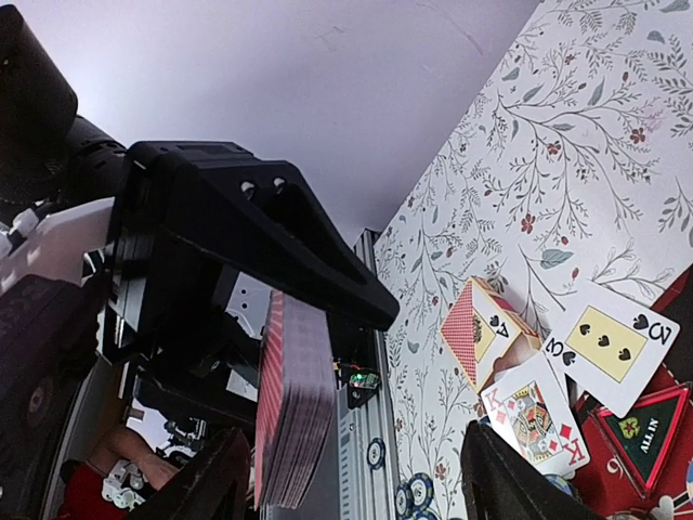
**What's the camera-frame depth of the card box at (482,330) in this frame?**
It's 28.3 centimetres away.

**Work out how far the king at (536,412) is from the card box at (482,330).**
Estimated: 8.3 centimetres.

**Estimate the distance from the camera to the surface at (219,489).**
Looks like 7.4 centimetres.

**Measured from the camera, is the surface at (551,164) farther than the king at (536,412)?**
yep

